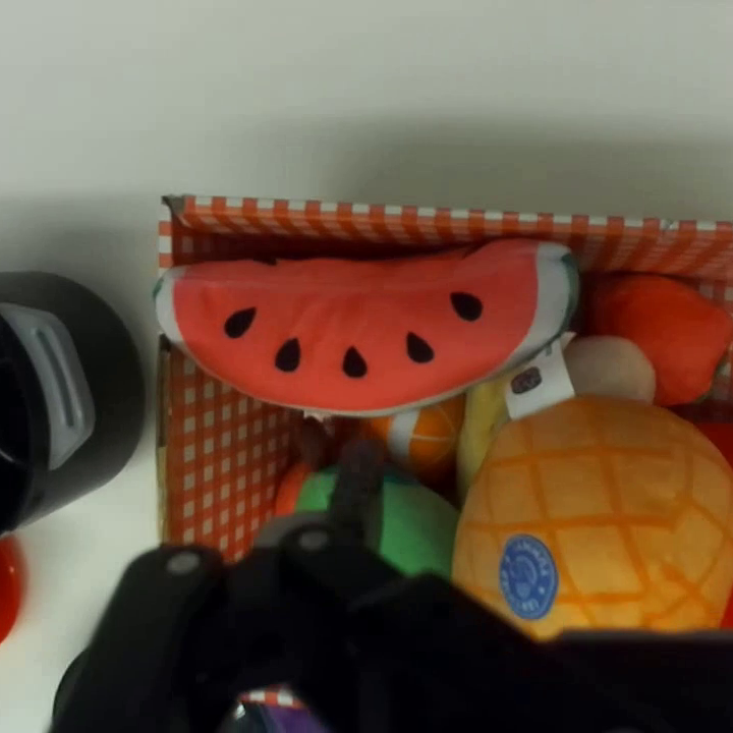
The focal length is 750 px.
If the box drawn around the pineapple toy at 602,520 is expanded until it covers the watermelon slice toy at 344,337 too, which vertical edge of the box stays where it was, the left or right one?

Right

If a pointer moved straight across the picture from left to right, would it pass the watermelon slice toy at 344,337 before the pineapple toy at 602,520?

Yes

If the image were displayed upside down on a monitor, which of the pineapple toy at 602,520 or the watermelon slice toy at 344,337 would a viewer see further down the screen?

The watermelon slice toy

